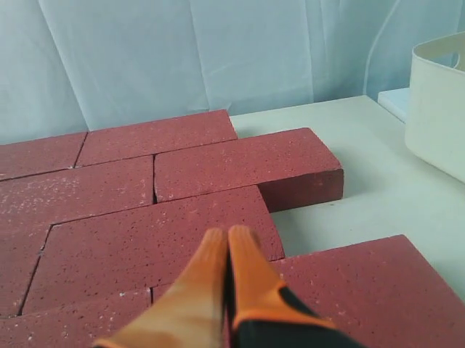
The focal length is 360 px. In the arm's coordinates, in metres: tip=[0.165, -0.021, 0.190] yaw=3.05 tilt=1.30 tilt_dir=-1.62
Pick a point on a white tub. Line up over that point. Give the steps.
White tub: at (439, 101)
Going straight down, the gripper lands: below the image
Gap right in the image ≈ 0.238 m
Gap up in the image ≈ 0.314 m
Image right, in the arm's axes = (cos(yaw), sin(yaw)) = (cos(3.05), sin(3.05)) = (-0.996, 0.091)
Image up, in the arm's axes = (-sin(yaw), cos(yaw)) = (-0.091, -0.996)
Move = gap right × image right + gap up × image up = 0.238 × (-0.996, 0.091) + 0.314 × (-0.091, -0.996) = (-0.266, -0.291) m
New position = tip + move = (0.165, -0.021) + (-0.266, -0.291) = (-0.101, -0.312) m
Distance to move = √((-0.266)² + (-0.291)²) = 0.394 m
Lined up before moving (within 0.02 m)? 0.394 ≥ 0.02, so no
